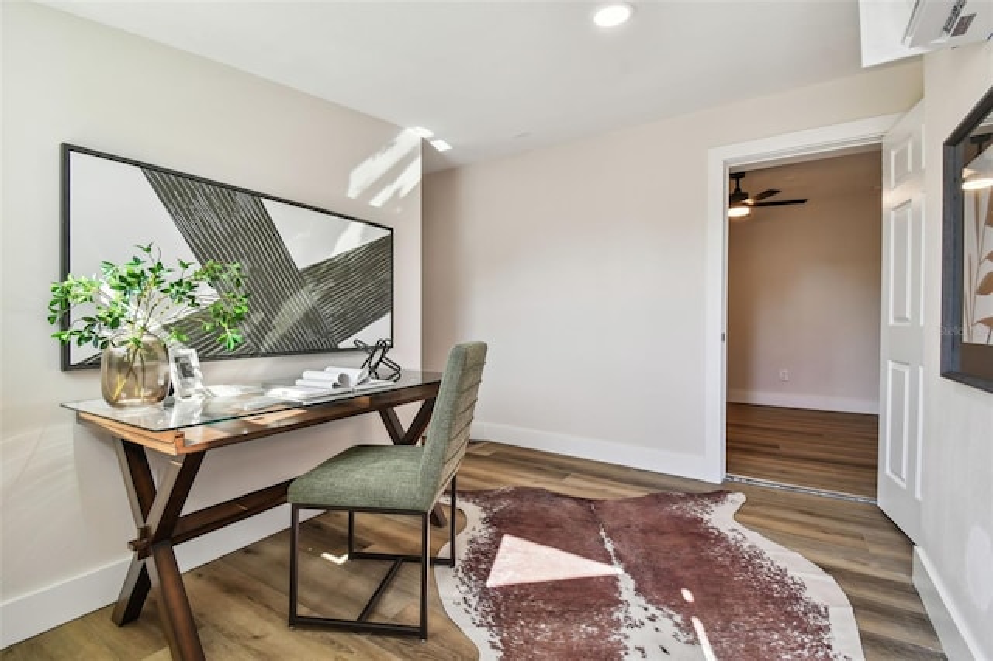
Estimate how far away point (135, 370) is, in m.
1.530
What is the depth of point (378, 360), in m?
2.425
